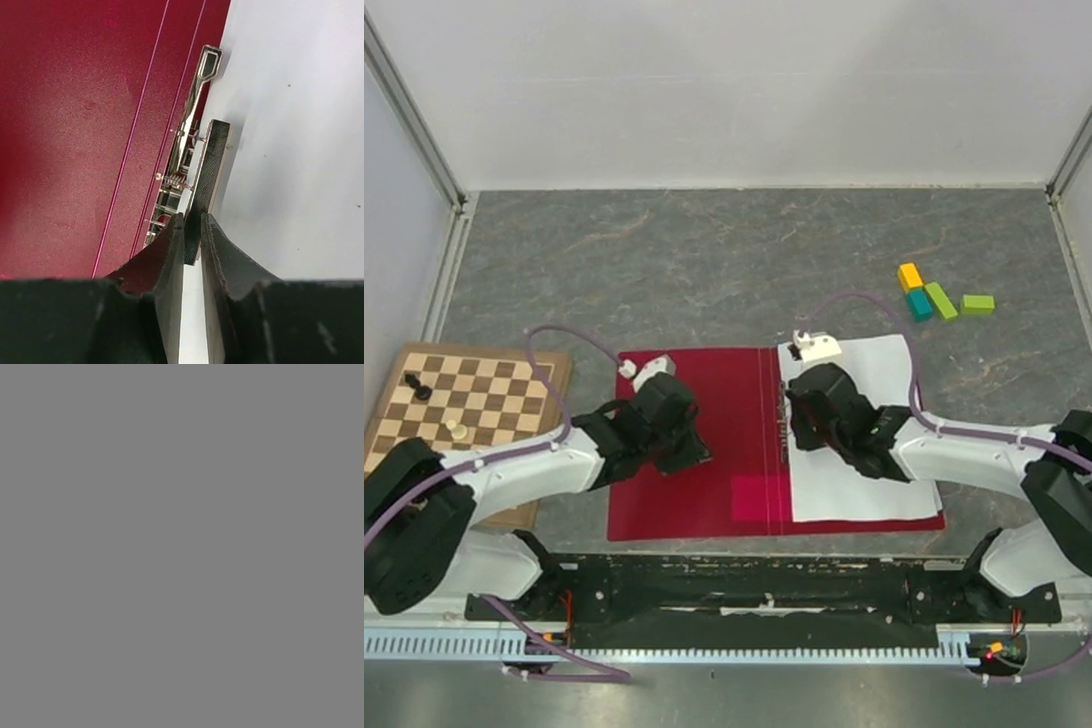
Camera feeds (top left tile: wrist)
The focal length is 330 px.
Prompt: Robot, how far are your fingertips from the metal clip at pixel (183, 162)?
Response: about 3.3 cm

